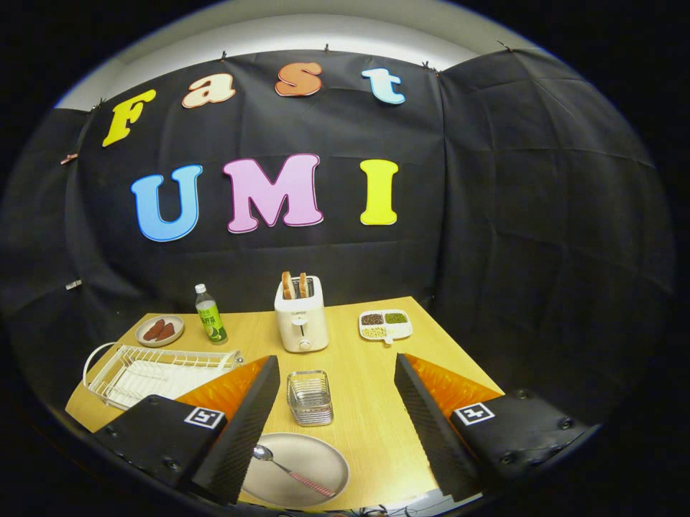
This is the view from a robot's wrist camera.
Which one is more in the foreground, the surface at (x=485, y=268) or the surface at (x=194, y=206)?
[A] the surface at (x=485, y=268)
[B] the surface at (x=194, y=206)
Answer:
B
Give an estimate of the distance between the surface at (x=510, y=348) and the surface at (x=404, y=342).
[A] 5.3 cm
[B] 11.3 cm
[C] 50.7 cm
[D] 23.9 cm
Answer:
C
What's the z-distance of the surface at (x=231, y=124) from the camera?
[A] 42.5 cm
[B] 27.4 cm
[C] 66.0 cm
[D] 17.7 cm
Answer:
C
